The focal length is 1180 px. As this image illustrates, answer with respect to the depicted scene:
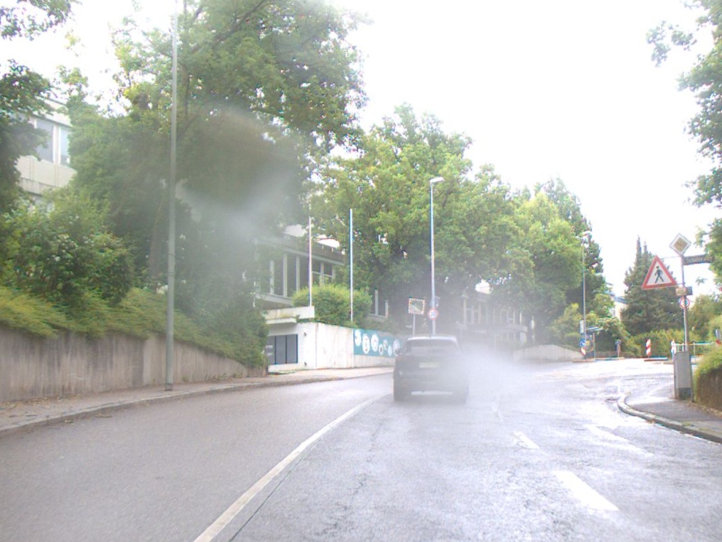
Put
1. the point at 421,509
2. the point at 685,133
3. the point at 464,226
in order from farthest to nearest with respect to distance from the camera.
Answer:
the point at 464,226 > the point at 685,133 > the point at 421,509

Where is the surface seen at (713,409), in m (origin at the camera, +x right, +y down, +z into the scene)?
(7.25, 2.71, 23.70)

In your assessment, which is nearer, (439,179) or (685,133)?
(685,133)

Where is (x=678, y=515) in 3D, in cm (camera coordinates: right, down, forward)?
(282, 206, 1021)

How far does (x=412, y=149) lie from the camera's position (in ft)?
250

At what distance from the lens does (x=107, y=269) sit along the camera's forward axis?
3140 centimetres

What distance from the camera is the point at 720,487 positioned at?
39.9 ft

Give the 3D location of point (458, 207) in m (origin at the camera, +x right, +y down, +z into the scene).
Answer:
(5.98, -3.73, 72.10)

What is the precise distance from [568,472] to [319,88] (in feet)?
78.3

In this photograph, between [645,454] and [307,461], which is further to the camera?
[645,454]

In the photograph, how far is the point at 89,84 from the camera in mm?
50116

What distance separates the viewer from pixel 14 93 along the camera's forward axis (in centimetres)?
2274

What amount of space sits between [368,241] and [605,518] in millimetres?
63742

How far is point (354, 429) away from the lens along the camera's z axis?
19.8m

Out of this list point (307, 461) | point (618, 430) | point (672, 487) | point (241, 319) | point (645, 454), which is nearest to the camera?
point (672, 487)

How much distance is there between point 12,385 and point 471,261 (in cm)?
5430

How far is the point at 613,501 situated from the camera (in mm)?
11054

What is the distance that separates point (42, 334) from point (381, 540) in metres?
18.2

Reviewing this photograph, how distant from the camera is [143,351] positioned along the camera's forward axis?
1309 inches

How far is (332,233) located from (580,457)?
6055 centimetres

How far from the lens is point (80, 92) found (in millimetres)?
49664

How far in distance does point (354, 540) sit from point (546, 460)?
20.4 ft

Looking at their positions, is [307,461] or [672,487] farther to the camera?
[307,461]
